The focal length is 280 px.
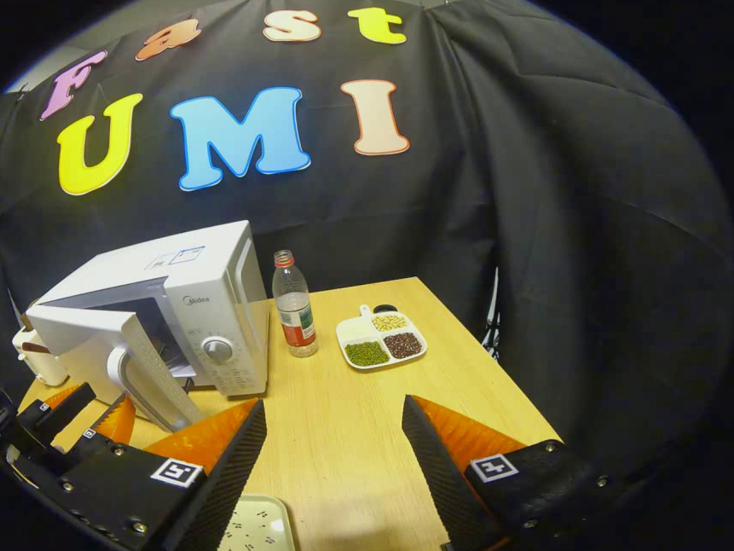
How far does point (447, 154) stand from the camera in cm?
69.2

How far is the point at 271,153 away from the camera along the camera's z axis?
0.593 meters

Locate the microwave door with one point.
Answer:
[95,351]

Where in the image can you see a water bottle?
(293,305)

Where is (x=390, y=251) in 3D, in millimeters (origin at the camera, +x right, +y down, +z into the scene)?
(64, -76, 748)

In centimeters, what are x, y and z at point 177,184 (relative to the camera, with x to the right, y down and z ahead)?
(-46.3, -27.1, 53.1)

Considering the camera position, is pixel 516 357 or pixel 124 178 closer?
pixel 124 178

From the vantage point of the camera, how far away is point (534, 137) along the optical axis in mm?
573

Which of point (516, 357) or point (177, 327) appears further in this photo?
point (516, 357)

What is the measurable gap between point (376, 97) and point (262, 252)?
0.589 metres

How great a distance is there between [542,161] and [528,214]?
18.6 cm

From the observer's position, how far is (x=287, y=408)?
36.4 cm

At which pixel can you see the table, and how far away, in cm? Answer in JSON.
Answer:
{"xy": [346, 455], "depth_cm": 28.6}

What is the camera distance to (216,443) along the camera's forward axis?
81 mm

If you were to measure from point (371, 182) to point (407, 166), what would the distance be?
0.377 ft

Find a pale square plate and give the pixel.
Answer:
[257,533]

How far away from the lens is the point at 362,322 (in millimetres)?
548

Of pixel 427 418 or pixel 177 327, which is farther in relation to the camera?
pixel 177 327

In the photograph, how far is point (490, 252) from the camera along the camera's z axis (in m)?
0.761

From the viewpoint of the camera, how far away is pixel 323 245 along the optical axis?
27.54 inches

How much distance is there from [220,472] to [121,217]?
0.780 meters
